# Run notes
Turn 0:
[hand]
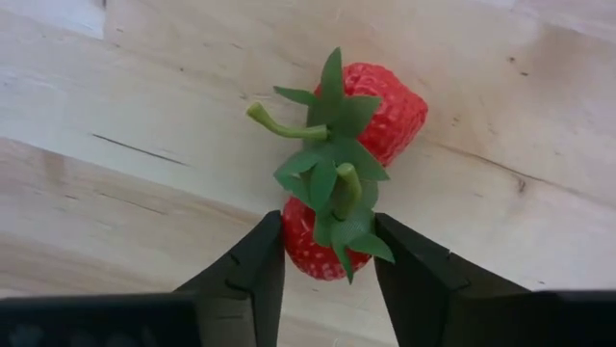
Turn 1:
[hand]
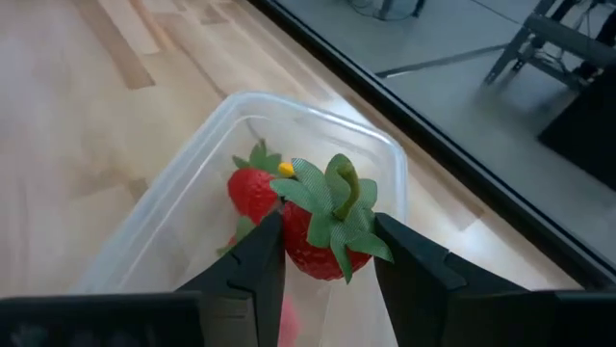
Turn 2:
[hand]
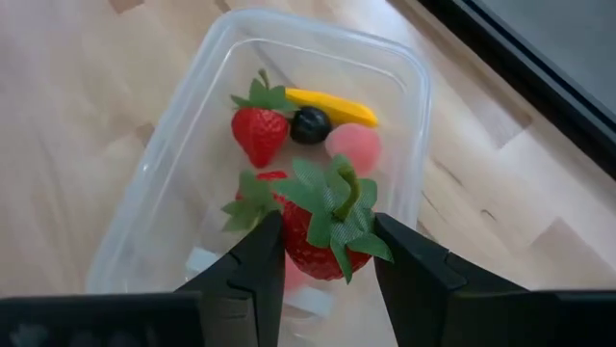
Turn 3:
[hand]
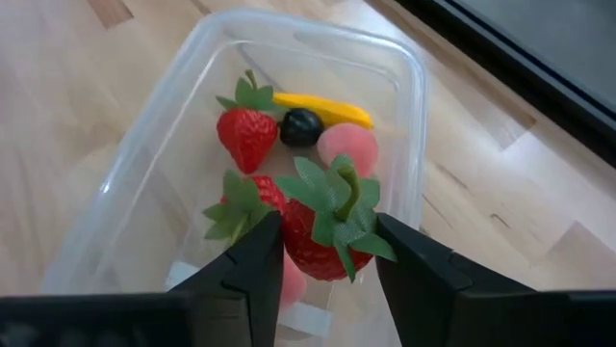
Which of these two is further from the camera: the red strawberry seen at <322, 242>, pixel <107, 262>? pixel <107, 262>
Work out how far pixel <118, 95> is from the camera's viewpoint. 20.4 cm
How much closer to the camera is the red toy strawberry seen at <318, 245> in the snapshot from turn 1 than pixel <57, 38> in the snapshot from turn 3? 13.7 cm
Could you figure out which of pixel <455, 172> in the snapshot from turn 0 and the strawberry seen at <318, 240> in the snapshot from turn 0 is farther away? pixel <455, 172> in the snapshot from turn 0
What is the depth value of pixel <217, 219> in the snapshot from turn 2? 18.3 cm
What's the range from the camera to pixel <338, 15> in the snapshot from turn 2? 24.6 cm
